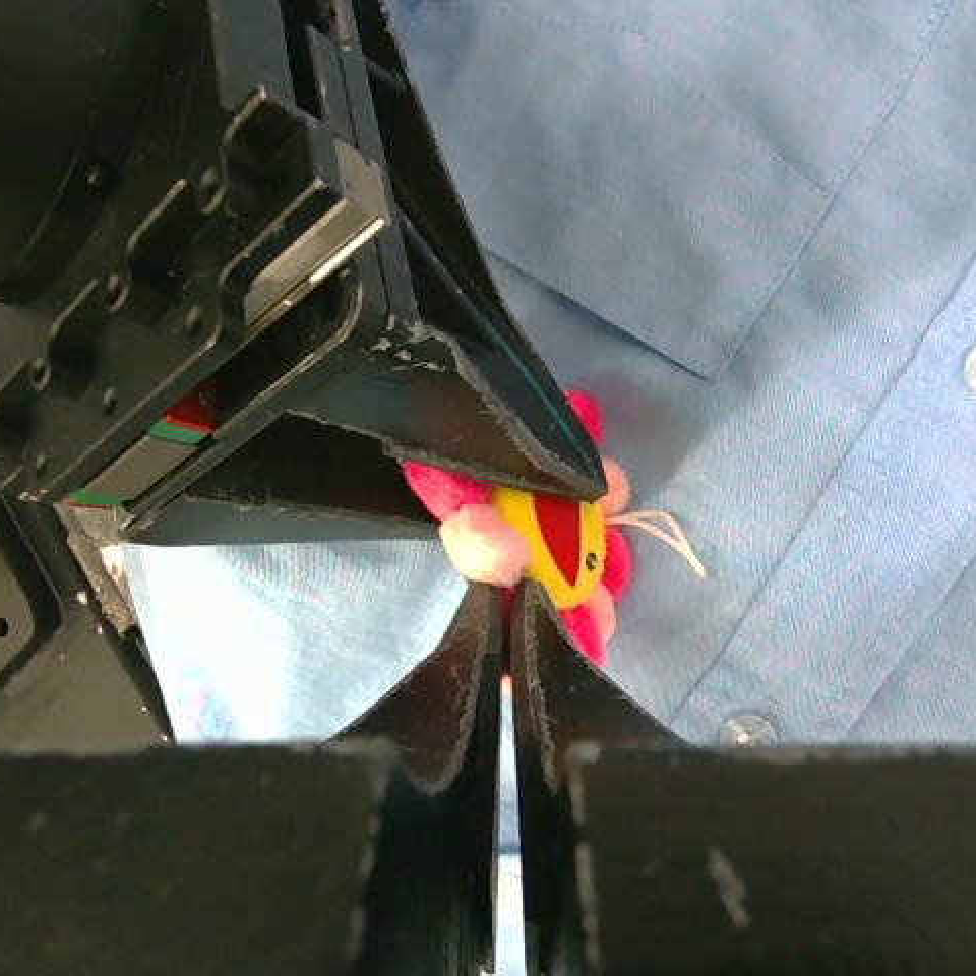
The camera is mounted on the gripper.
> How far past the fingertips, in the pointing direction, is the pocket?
The pocket: 0.093 m.
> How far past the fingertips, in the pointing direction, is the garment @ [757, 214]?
The garment: 0.074 m.
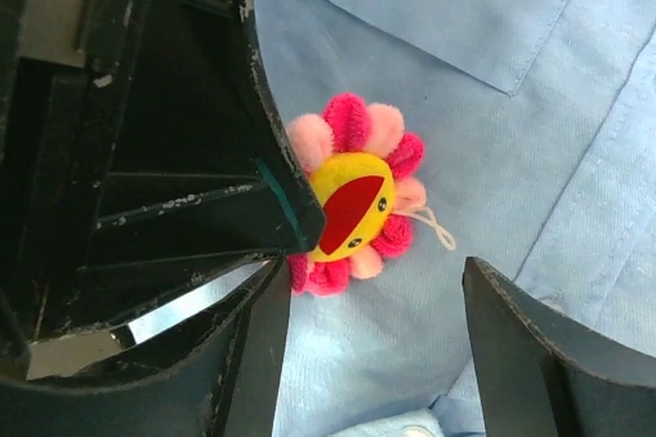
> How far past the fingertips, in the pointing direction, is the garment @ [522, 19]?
The garment: 0.081 m.
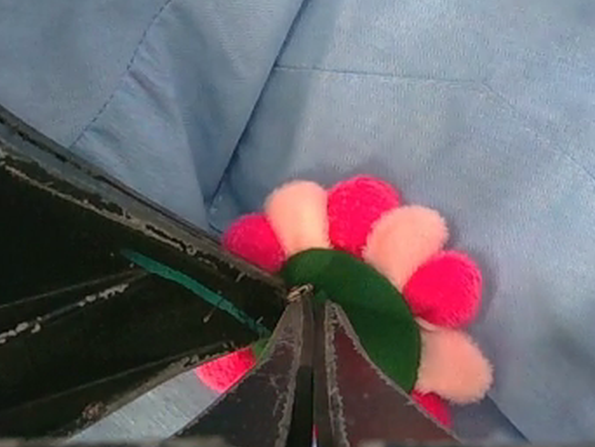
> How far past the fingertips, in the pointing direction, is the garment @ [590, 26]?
The garment @ [590, 26]: 0.033 m.
